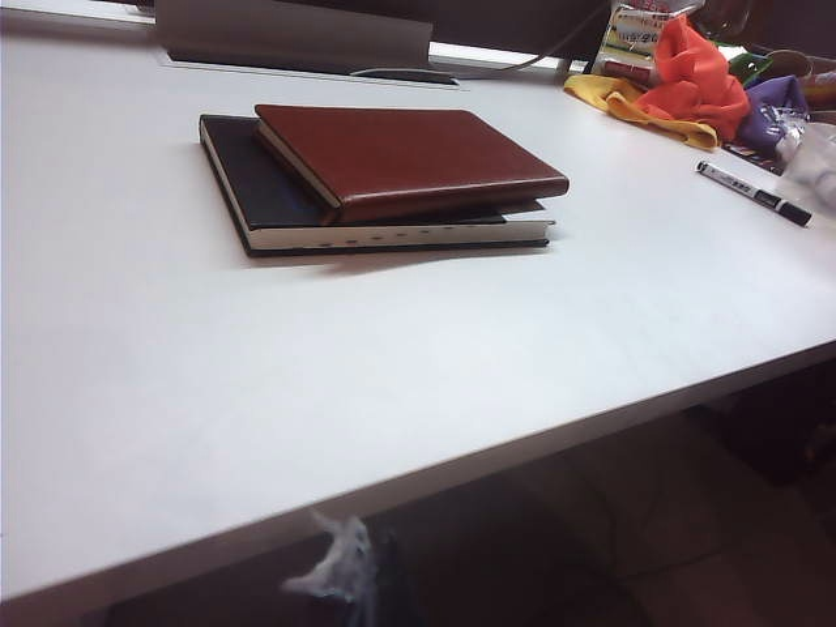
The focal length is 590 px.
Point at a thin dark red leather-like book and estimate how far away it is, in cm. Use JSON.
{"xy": [382, 163], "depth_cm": 42.9}
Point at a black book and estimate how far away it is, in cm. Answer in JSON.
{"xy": [274, 212], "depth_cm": 38.2}
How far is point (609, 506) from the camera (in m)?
1.260
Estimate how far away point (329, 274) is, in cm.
38.1
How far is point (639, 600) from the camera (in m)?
1.098
